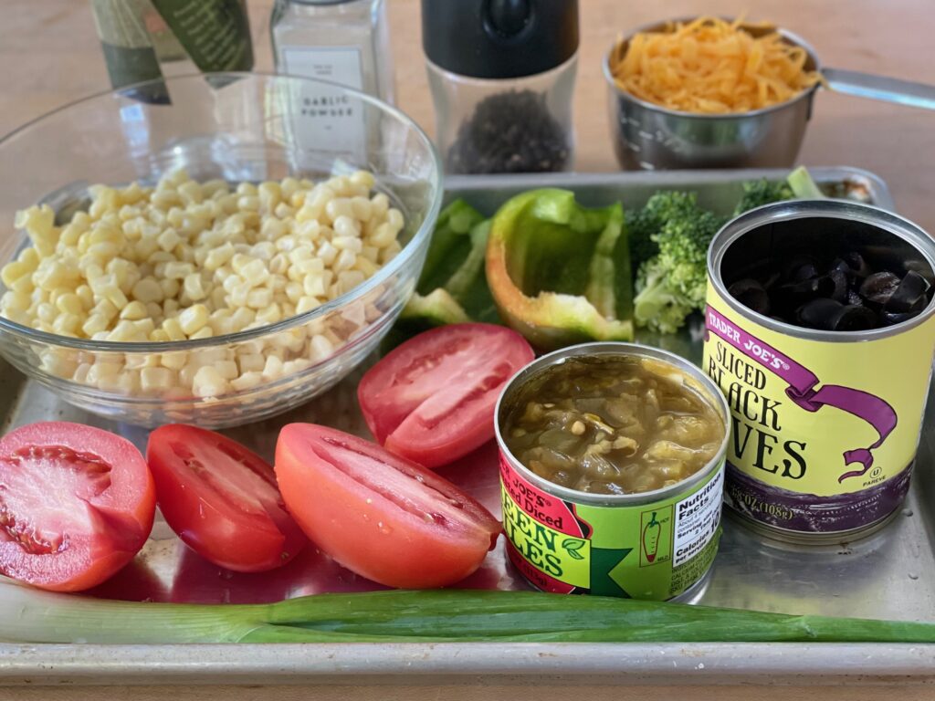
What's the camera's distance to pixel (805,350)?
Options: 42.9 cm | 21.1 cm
42.9 cm
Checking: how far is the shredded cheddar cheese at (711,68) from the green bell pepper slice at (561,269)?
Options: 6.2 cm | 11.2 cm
11.2 cm
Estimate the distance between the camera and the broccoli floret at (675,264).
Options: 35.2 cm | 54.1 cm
54.1 cm
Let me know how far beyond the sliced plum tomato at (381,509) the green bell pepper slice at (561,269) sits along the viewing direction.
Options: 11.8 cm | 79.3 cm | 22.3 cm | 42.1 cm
11.8 cm
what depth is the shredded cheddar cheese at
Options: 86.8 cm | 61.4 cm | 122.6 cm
61.4 cm
